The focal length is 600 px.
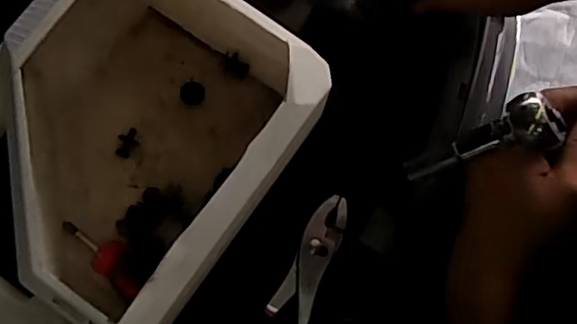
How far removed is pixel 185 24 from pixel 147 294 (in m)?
0.24

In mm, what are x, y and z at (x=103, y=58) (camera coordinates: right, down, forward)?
(-150, -84, 482)

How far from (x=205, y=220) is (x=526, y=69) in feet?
4.20

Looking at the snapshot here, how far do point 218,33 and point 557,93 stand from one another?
0.26 m

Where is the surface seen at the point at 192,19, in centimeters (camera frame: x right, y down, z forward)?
(-7.9, -11.8, 49.0)

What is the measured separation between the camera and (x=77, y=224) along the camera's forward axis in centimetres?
45.5

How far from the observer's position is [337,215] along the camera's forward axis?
48.0cm

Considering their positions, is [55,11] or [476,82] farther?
[476,82]

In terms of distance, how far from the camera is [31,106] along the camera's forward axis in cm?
46.0

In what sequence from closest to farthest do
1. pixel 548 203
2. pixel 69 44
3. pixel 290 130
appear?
pixel 548 203
pixel 290 130
pixel 69 44

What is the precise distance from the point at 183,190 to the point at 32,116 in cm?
13.0

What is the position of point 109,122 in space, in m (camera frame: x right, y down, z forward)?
(-0.144, -0.032, 0.480)

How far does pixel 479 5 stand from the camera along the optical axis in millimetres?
456

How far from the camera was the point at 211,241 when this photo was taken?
368 mm

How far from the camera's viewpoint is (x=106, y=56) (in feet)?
1.59

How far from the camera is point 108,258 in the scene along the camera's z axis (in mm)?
437

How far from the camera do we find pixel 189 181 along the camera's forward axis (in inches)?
18.57

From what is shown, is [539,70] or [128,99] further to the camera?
[539,70]

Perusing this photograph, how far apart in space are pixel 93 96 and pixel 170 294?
0.20 m

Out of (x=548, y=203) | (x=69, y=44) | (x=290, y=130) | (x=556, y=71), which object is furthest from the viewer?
(x=556, y=71)

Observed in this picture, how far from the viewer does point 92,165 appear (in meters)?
0.47

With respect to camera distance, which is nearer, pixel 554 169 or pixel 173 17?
pixel 554 169

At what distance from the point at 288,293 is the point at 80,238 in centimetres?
16.5
